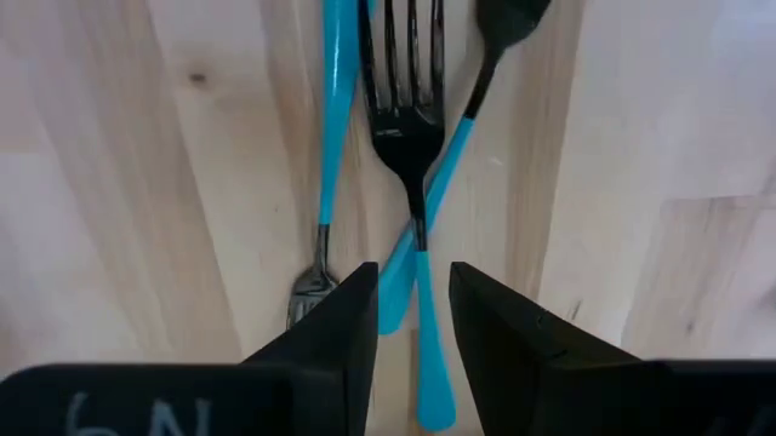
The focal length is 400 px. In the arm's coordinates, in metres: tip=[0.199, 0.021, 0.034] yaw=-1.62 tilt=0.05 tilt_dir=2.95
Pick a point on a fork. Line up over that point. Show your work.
Fork: at (405, 122)
Going straight down, the gripper lands at: (414, 218)
Gap right in the image ≈ -0.005 m
Gap up in the image ≈ 0.036 m
Image right, in the arm's axes = (cos(yaw), sin(yaw)) = (cos(-1.62), sin(-1.62)) = (-0.049, -0.999)
Image up, in the arm's axes = (-sin(yaw), cos(yaw)) = (0.999, -0.049)
Move = gap right × image right + gap up × image up = -0.005 × (-0.049, -0.999) + 0.036 × (0.999, -0.049) = (0.036, 0.003) m
Target = tip + move = (0.199, 0.021) + (0.036, 0.003) = (0.235, 0.024) m
Length of the move = √(0.036² + 0.003²) = 0.036 m
Lined up already (within 0.02 m)? 0.036 ≥ 0.02, so no
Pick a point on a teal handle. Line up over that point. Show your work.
Teal handle: at (397, 274)
Going straight down, the gripper lands at: (414, 218)
Gap right in the image ≈ -0.007 m
Gap up in the image ≈ -0.025 m
Image right, in the arm's axes = (cos(yaw), sin(yaw)) = (cos(-1.62), sin(-1.62)) = (-0.049, -0.999)
Image up, in the arm's axes = (-sin(yaw), cos(yaw)) = (0.999, -0.049)
Move = gap right × image right + gap up × image up = -0.007 × (-0.049, -0.999) + (-0.025) × (0.999, -0.049) = (-0.025, 0.008) m
Target = tip + move = (0.199, 0.021) + (-0.025, 0.008) = (0.174, 0.029) m
Length of the move = √((-0.025)² + 0.008²) = 0.026 m
Lined up already (within 0.02 m)? 0.026 ≥ 0.02, so no
